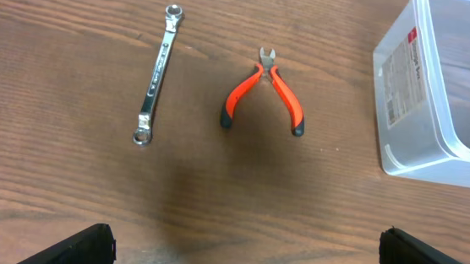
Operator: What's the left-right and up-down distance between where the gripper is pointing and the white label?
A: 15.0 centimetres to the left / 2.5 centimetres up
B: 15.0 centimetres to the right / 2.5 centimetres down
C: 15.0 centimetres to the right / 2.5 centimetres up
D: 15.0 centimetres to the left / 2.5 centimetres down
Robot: C
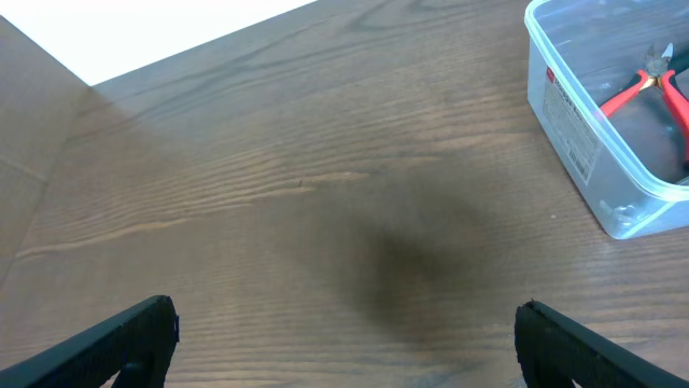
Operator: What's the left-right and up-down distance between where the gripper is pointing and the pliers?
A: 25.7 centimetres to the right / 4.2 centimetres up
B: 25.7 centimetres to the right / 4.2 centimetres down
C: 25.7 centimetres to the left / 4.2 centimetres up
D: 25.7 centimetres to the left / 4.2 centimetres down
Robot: A
